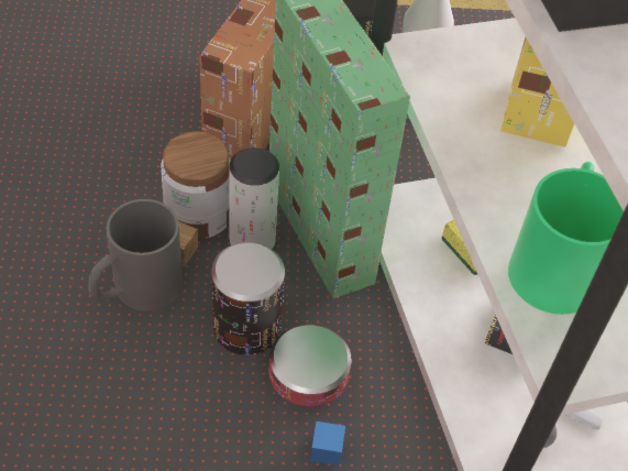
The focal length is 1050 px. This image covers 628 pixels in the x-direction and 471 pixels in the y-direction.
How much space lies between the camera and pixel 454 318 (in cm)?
115.0

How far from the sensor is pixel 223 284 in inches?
41.17

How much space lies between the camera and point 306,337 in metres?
1.10

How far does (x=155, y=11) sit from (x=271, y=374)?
60.7 centimetres

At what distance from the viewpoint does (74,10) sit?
1448 millimetres

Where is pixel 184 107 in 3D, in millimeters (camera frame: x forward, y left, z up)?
(1348, 166, 163)

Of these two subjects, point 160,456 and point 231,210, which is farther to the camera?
point 231,210

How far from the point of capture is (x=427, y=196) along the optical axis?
1257mm

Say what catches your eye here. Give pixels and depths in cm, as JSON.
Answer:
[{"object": "mug", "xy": [553, 256], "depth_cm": 81.8}, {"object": "box", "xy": [333, 132], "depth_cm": 101.9}, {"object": "jar", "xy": [197, 182], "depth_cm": 113.8}, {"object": "can", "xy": [309, 365], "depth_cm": 108.1}]

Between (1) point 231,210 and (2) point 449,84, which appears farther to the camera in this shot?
(1) point 231,210

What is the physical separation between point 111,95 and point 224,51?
24.1cm

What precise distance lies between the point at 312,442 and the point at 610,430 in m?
0.31

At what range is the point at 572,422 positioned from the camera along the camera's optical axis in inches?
42.50

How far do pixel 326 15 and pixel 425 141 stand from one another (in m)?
0.16

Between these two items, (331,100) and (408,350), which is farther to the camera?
(408,350)

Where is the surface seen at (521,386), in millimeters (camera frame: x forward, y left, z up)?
(1102, -218, -159)

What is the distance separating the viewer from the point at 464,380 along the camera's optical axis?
1.10m

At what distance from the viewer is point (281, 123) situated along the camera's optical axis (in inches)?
45.68
